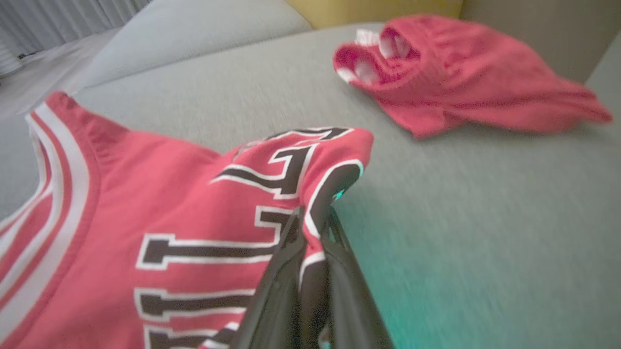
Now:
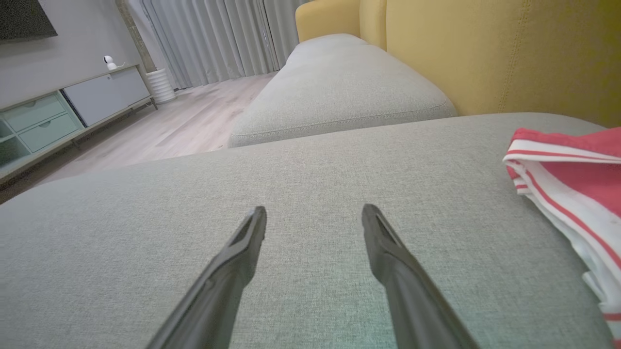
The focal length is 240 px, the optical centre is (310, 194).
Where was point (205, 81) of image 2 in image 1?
[61, 40]
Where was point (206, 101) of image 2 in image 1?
[66, 64]
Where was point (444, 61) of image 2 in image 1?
out of view
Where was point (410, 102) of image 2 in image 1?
[267, 28]
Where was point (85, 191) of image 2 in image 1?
out of view
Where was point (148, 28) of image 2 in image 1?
out of view
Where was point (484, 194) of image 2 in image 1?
[282, 84]
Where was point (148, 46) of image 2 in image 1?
out of view
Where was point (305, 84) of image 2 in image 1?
[161, 20]
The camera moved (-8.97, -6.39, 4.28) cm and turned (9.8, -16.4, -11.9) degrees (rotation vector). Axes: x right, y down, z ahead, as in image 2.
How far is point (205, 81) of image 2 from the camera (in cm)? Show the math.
Same point in image 1: (61, 40)
Lens distortion: too large to triangulate
Estimated depth: about 350.2 cm
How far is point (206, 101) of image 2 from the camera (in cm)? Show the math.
Same point in image 1: (66, 64)
Lens distortion: too large to triangulate
Estimated depth: about 257.2 cm
